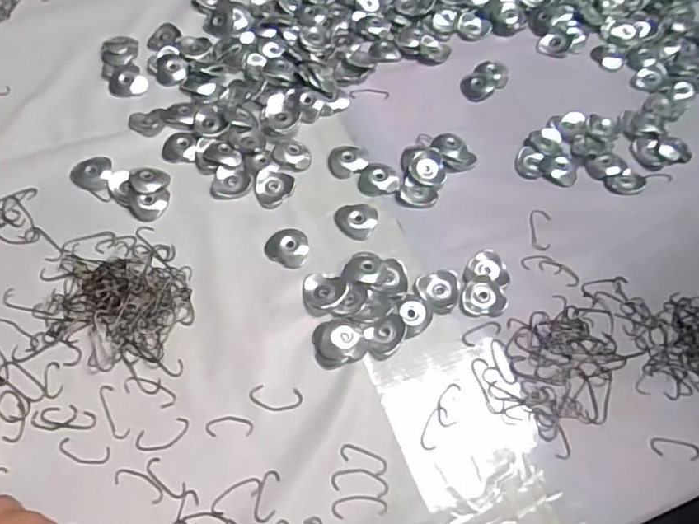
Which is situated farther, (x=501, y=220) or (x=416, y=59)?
(x=416, y=59)

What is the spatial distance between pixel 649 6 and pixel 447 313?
46.6 centimetres

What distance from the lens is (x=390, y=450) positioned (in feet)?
1.384

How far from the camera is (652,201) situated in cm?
55.3

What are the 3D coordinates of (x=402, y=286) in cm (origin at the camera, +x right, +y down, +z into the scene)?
(4.3, 2.0, 48.4)

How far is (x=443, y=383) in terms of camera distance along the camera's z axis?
17.64 inches

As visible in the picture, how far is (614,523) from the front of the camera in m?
0.409

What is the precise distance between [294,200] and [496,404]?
239 millimetres

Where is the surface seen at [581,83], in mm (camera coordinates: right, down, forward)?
(240, -185, 626)

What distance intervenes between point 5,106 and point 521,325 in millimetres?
517

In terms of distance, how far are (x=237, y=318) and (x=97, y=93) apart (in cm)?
28.7

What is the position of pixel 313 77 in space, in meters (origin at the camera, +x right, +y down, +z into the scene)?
(-0.036, -0.182, 0.578)

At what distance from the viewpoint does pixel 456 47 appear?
641 millimetres

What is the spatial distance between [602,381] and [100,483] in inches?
14.63

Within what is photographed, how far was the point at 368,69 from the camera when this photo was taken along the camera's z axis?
609 millimetres

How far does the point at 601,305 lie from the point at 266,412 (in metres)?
0.285

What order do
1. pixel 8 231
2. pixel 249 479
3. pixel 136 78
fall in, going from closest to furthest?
pixel 249 479, pixel 8 231, pixel 136 78

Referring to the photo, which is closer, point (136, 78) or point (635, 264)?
point (635, 264)

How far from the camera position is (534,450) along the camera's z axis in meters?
0.430

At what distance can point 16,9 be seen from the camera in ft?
2.020

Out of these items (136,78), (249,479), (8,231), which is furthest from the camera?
(136,78)

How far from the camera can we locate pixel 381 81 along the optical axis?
1.982ft

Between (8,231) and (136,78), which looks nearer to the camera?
(8,231)
